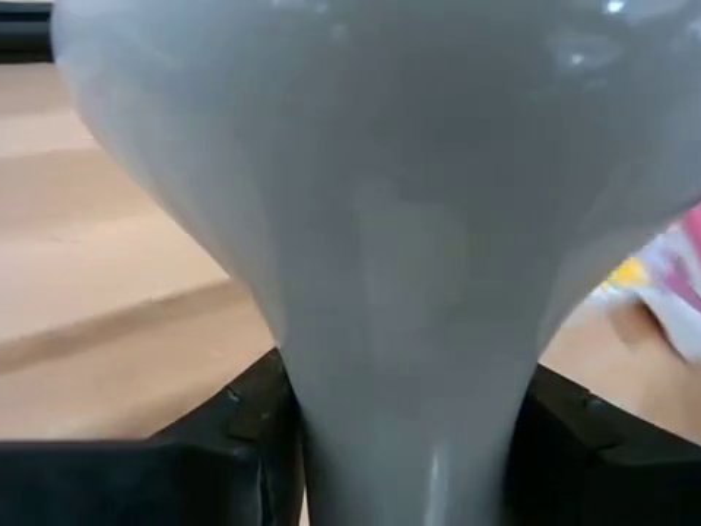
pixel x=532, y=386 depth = 7 cm
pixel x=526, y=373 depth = 7 cm
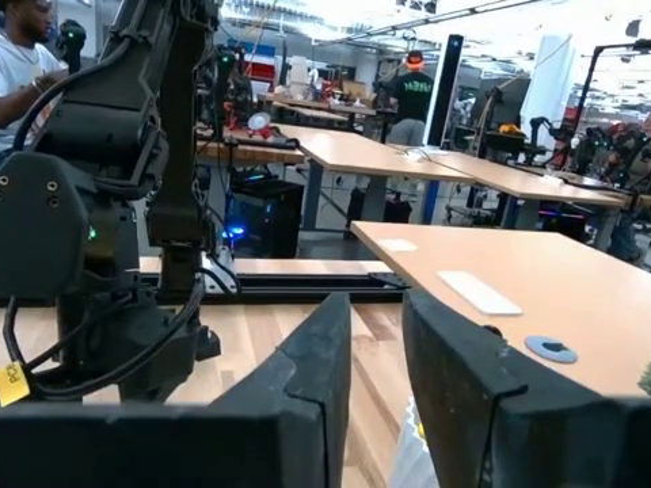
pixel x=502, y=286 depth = 89 cm
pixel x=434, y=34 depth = 507 cm
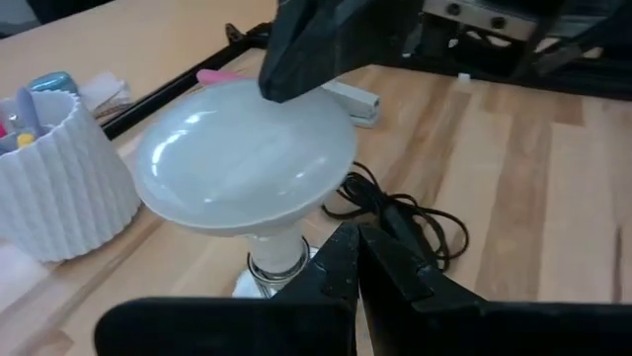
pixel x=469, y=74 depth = 45 cm
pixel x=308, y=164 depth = 12 cm
